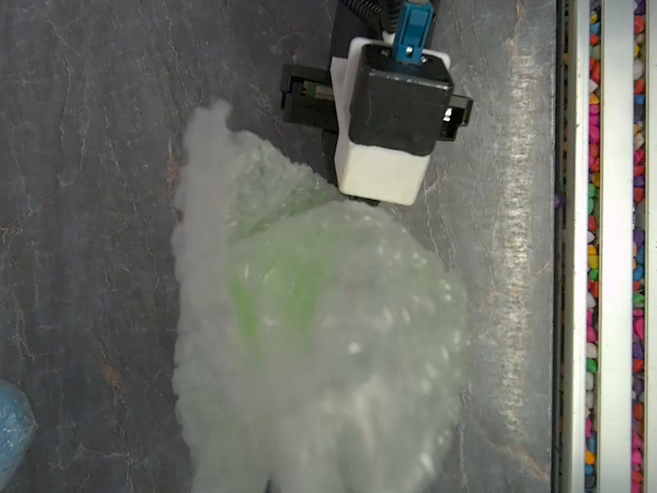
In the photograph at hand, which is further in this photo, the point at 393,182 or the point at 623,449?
the point at 623,449

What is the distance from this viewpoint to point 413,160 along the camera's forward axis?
0.489 ft

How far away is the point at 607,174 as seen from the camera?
30.9cm

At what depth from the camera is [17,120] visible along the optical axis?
339 millimetres

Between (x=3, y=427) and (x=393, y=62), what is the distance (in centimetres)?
38.7

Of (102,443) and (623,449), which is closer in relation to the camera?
(623,449)

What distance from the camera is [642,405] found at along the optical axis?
309 mm

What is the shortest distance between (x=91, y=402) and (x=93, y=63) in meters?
0.271

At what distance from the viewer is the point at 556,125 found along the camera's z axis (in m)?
0.313

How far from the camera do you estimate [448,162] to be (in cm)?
31.3

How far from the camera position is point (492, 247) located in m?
0.310

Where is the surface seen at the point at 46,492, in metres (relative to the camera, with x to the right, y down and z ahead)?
(-0.238, 0.193, 0.335)

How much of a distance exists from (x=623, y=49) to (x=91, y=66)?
421 mm

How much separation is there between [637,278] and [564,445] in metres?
0.123

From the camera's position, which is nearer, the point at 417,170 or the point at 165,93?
the point at 417,170

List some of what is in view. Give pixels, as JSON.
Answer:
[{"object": "wrapped green goblet", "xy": [312, 323]}]

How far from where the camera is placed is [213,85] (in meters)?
0.326

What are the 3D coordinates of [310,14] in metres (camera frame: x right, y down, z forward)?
(-0.016, -0.175, 0.321)
